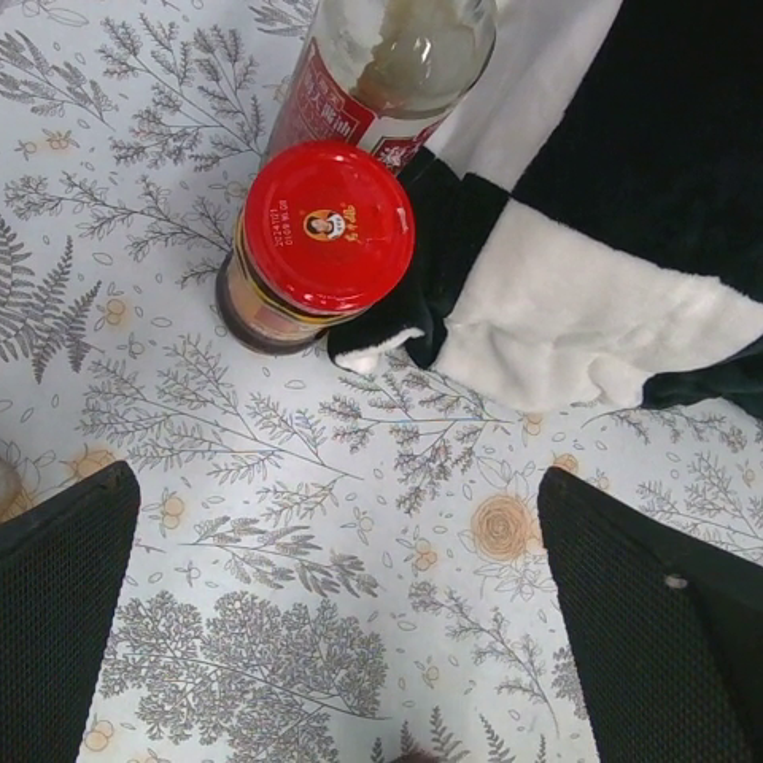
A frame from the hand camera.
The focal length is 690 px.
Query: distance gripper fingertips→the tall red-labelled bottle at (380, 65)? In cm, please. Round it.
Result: About 15 cm from the tall red-labelled bottle at (380, 65).
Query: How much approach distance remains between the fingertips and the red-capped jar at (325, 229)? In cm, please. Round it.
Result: 13 cm or so.
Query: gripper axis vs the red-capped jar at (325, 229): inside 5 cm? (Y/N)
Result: Y
